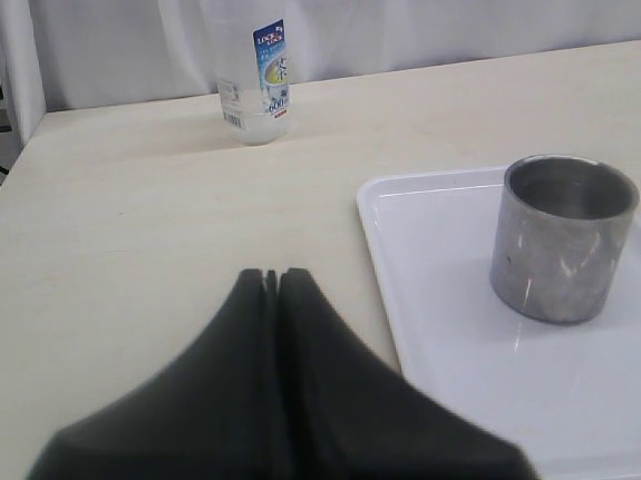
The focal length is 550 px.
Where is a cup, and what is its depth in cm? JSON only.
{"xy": [562, 237], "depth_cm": 31.6}
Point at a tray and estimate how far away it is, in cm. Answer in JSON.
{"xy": [429, 268], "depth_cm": 39.2}
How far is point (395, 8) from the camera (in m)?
0.646
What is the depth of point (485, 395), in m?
0.308
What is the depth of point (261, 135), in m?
0.559
